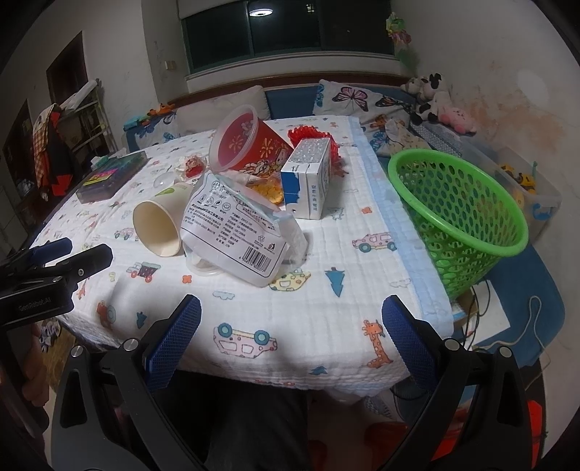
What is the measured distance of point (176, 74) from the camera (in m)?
1.491

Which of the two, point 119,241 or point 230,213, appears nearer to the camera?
point 230,213

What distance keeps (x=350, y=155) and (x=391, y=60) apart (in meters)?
1.989

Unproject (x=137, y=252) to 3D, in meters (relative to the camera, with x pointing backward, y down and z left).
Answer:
(-0.255, 0.026, 0.213)

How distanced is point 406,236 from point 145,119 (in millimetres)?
1896

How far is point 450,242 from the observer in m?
0.226

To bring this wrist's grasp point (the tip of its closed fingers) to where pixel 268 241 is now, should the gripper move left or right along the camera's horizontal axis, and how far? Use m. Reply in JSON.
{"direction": "left", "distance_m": 0.022}

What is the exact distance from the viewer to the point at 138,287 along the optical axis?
211 mm

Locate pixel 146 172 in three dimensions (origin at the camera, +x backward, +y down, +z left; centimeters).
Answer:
(-49.7, -16.6, 39.6)

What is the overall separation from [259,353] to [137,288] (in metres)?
0.166

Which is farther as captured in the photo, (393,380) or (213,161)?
(213,161)

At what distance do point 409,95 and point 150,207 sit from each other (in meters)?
1.561

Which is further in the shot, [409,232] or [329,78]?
[329,78]

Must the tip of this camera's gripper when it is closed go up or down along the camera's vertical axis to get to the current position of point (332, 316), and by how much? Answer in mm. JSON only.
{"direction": "down", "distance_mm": 31}

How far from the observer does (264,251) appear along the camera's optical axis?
7.82 inches

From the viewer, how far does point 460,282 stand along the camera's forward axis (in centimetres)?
26.3

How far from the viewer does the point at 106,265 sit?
5.06 inches

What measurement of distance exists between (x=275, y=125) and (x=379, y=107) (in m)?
0.848

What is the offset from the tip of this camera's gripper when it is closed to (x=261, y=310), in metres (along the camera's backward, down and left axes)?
(-0.053, 0.029, 0.027)

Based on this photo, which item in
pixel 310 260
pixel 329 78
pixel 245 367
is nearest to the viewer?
pixel 245 367

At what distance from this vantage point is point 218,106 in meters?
1.144

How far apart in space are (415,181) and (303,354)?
392 millimetres

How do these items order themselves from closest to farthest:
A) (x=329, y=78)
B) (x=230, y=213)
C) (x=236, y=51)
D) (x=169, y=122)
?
(x=230, y=213)
(x=169, y=122)
(x=329, y=78)
(x=236, y=51)

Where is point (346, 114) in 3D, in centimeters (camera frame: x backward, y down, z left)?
(-112.6, -68.3, -31.4)

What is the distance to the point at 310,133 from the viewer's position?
0.958 feet

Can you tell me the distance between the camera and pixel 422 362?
0.204 feet

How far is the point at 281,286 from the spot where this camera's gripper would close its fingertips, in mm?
72
